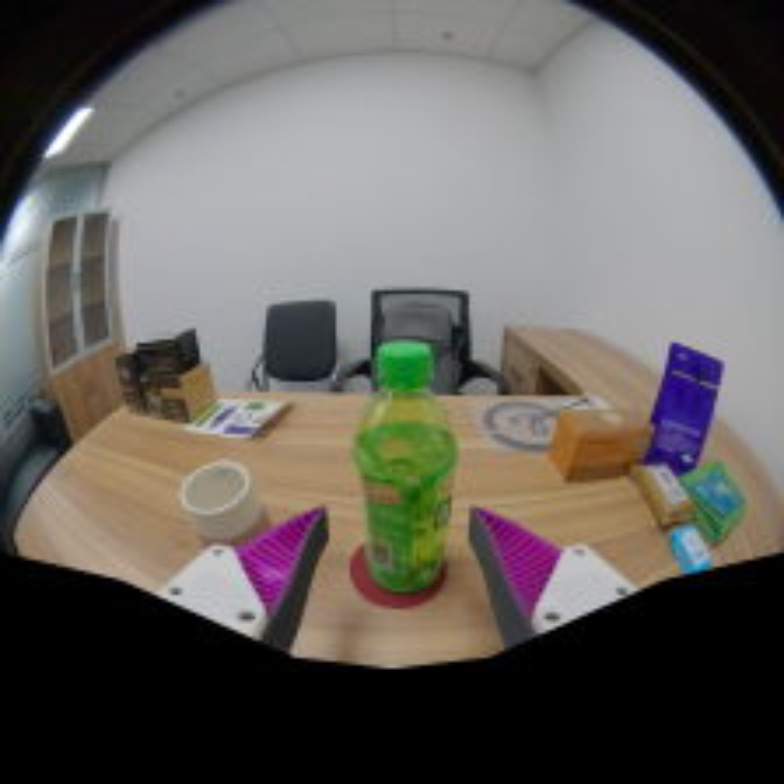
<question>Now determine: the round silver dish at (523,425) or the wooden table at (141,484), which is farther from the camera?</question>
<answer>It would be the round silver dish.</answer>
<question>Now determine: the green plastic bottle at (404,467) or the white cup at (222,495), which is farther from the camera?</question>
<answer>It would be the white cup.</answer>
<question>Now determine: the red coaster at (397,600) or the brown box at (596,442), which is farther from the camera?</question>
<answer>It would be the brown box.</answer>
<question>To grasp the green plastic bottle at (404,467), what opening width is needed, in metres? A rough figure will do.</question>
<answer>0.05 m wide.</answer>
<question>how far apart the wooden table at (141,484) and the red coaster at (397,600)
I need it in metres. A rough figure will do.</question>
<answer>0.39 m</answer>
